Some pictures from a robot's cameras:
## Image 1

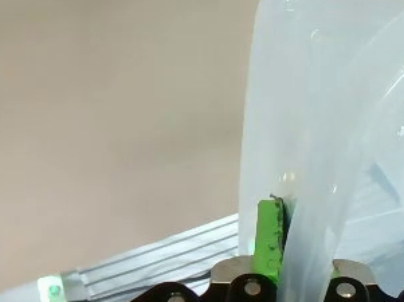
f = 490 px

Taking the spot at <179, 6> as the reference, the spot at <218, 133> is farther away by 0.082 m.
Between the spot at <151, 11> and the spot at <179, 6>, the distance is 0.022 m.
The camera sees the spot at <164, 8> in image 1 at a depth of 0.347 m.
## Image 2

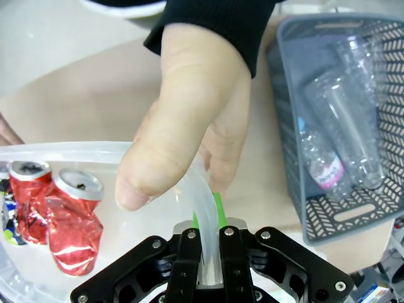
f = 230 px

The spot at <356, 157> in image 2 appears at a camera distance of 0.351 m.
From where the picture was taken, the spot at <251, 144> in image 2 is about 0.368 m away.
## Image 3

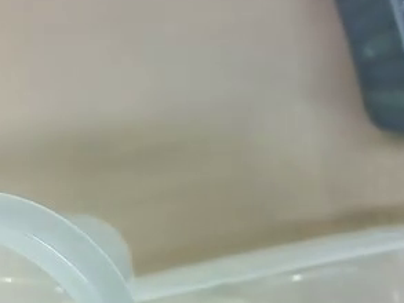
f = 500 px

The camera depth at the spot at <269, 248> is 0.373 m.
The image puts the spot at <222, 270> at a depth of 0.374 m.
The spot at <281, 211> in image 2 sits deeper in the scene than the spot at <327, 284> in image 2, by 0.338 m.
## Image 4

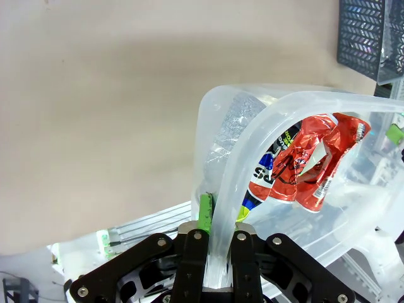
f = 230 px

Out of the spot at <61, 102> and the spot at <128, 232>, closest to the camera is the spot at <61, 102>.
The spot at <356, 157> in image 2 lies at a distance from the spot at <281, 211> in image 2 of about 0.176 m.
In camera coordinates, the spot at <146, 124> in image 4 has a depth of 0.358 m.
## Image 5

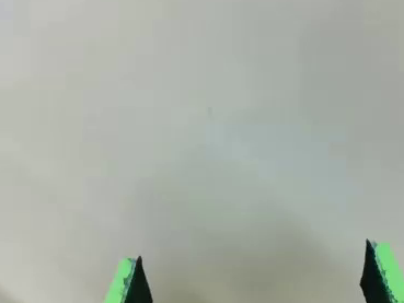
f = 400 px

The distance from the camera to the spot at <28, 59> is 0.248 m.
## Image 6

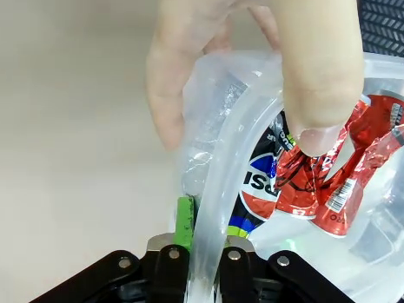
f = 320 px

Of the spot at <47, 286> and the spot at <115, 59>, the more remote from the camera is the spot at <47, 286>.
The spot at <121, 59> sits 0.319 m from the camera.
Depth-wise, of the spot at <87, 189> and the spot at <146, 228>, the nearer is the spot at <87, 189>.
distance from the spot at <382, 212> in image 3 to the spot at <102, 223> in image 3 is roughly 0.217 m
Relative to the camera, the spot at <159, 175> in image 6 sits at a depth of 0.419 m.
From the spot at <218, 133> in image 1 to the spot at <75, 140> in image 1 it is 0.125 m.
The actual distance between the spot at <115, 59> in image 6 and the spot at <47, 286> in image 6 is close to 0.368 m.
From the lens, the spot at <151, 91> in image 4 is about 0.334 m away.
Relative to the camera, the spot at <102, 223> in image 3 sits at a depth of 0.369 m.
